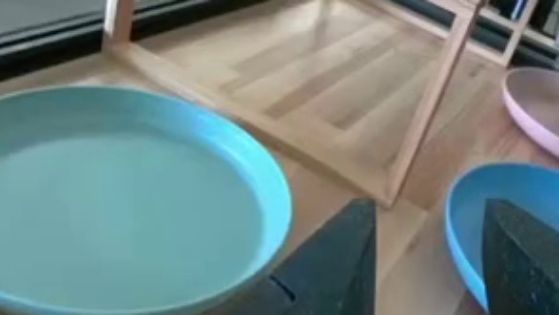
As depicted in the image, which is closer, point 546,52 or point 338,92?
point 338,92

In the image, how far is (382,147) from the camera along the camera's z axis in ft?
1.563

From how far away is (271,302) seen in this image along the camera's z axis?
70mm

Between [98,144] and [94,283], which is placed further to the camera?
[98,144]

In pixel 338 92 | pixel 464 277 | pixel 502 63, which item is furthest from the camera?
pixel 502 63

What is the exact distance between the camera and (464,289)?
0.361m

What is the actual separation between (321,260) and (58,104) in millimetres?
348

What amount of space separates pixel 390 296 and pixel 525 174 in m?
0.161

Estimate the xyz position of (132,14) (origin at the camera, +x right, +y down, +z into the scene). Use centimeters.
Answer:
(-11.8, -11.8, 52.6)

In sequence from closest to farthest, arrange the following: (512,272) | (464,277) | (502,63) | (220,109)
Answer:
1. (512,272)
2. (464,277)
3. (220,109)
4. (502,63)

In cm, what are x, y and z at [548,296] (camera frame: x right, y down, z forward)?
(3.2, 1.7, 7.1)

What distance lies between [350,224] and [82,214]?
27.7 cm

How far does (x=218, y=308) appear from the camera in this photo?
31.0 centimetres

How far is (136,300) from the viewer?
1.007ft

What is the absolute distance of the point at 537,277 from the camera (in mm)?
75

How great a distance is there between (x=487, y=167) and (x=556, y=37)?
477 mm

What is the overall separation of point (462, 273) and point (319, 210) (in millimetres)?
100

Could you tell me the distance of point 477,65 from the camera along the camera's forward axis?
68.0 centimetres

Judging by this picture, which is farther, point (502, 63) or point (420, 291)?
point (502, 63)

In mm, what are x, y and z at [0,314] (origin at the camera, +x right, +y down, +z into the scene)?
(-116, 66, 287)

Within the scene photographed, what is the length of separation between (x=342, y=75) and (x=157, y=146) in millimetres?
216

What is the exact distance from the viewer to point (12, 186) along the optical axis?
352 mm

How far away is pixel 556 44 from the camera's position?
30.27 inches
